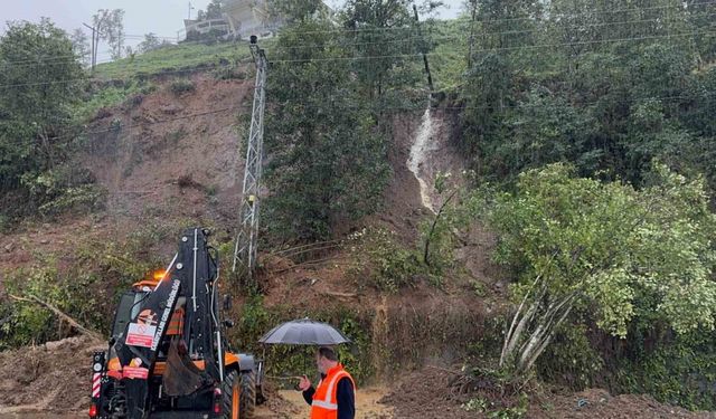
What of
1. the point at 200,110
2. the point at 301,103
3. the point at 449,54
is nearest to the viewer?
the point at 301,103

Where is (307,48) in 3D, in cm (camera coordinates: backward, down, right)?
(-1708, -489, -155)

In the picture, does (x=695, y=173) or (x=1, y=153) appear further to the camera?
(x=1, y=153)

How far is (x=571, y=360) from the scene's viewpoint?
45.5ft

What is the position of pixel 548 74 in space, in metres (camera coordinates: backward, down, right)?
(-23.84, -5.74, 8.09)

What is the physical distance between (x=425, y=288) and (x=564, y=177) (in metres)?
4.56

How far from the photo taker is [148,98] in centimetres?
2830

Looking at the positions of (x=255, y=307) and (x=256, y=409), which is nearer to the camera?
(x=256, y=409)

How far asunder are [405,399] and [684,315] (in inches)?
224

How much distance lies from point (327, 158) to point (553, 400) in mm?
8650

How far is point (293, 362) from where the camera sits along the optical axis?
44.9ft

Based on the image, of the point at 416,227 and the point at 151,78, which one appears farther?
the point at 151,78

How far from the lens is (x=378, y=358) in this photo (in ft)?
45.8

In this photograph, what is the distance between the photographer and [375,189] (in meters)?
16.9

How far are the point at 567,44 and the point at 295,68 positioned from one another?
41.0 ft

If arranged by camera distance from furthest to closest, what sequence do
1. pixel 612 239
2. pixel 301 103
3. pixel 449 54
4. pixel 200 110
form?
pixel 449 54 > pixel 200 110 > pixel 301 103 > pixel 612 239

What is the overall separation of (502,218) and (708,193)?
835cm

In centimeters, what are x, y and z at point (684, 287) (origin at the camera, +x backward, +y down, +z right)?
(-1051, 146, 609)

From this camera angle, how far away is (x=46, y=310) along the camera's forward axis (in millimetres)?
14273

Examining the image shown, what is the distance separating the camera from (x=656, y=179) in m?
17.2

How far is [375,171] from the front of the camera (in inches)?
664

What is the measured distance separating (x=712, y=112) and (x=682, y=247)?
1063 centimetres

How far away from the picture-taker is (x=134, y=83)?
33.3 metres
